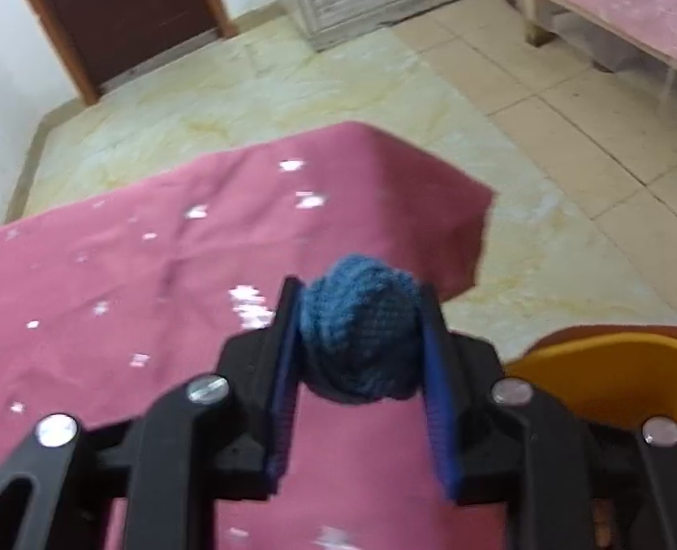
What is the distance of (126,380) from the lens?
22.4cm

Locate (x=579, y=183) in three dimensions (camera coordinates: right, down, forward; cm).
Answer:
(61.5, -21.5, 115.6)

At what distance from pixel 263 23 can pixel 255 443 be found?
8.549 feet

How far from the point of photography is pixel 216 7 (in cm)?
220.6

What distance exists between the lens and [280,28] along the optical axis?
2209mm

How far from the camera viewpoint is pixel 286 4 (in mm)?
2070

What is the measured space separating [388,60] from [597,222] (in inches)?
41.72

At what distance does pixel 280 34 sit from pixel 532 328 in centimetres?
184.7

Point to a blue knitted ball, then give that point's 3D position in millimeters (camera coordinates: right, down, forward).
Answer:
(361,337), at (5, 13, 102)

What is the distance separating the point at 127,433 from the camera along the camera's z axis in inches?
3.07

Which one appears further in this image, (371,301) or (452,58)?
(452,58)

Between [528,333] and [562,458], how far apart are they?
38.97 inches

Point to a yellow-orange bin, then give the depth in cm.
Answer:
(673, 399), 27.9 cm

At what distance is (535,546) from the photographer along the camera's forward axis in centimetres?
5.2

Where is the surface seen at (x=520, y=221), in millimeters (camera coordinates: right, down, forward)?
(440, -120, 1148)

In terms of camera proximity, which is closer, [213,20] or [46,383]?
[46,383]

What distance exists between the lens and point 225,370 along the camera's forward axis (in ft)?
0.303

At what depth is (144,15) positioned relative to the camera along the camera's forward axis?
84.97 inches

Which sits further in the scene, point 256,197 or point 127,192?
point 127,192
